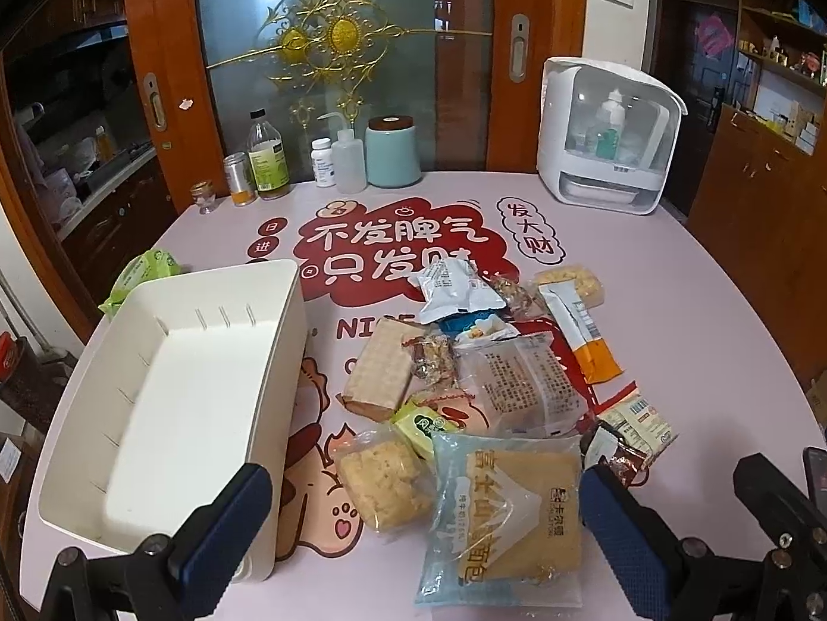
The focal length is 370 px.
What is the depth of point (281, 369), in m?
0.31
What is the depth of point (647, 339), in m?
0.41
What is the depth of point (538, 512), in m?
0.25
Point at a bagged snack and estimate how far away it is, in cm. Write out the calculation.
Position in the image: (382, 474)
Endpoints: (350, 496), (418, 460)
Size in the image = sqrt((418 - 350)^2 + (496 - 460)^2) = 77 px
Actual size: about 6.2 cm
Distance from the camera = focal length * actual size / size in the image = 370 * 6.2 / 77 = 29.8 cm
